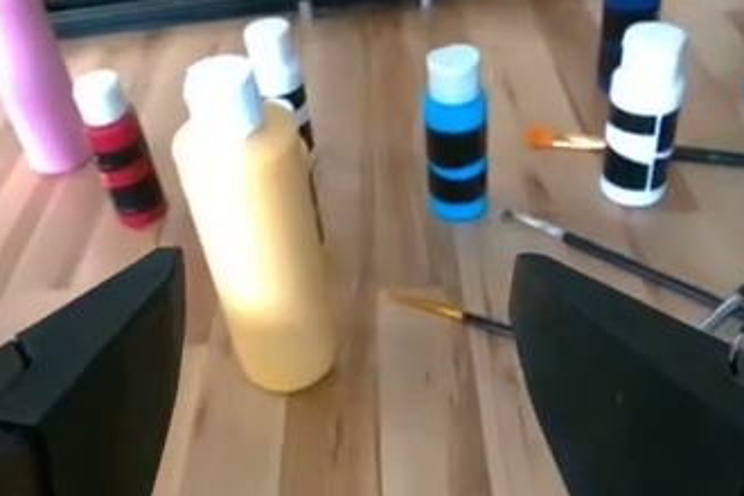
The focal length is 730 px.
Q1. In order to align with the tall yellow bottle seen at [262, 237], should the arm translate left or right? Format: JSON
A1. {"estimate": "left"}

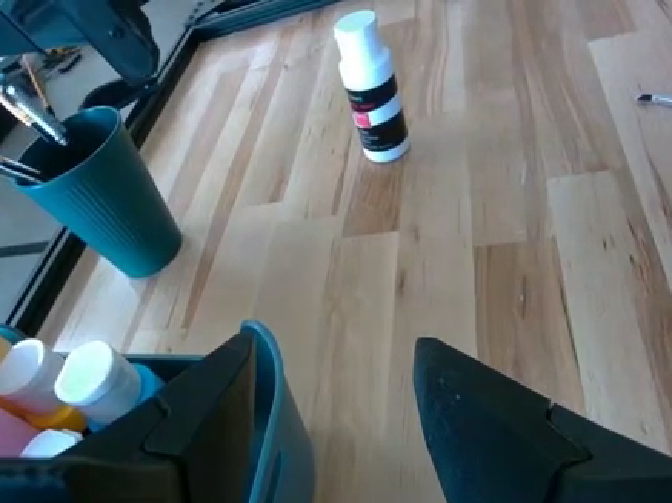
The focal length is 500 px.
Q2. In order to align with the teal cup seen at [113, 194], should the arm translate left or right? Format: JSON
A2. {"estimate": "left"}

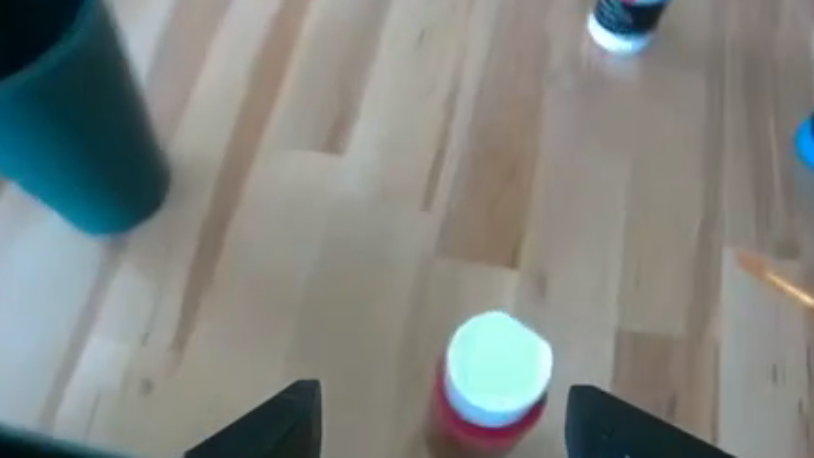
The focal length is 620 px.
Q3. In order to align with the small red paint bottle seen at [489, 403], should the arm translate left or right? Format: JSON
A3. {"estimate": "right"}

